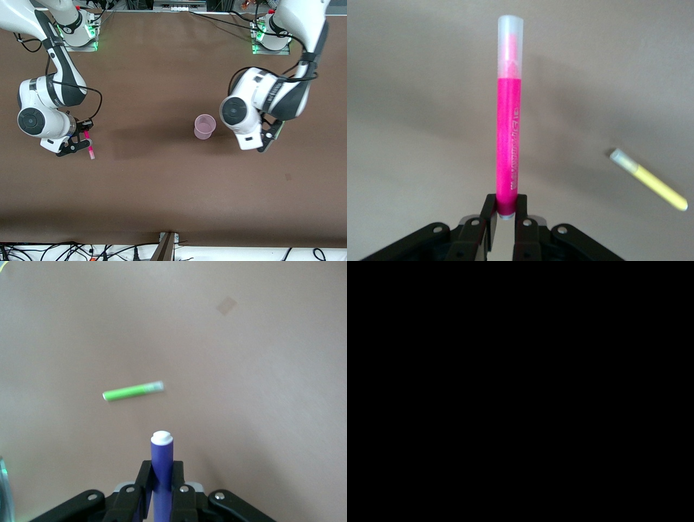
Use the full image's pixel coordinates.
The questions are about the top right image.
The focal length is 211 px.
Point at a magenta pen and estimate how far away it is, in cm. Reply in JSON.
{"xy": [507, 116], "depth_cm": 12.9}
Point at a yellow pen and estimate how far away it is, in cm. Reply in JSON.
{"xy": [649, 179], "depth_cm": 27.4}
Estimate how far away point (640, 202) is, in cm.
30.0
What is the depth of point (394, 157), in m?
0.309
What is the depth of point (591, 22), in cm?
22.2
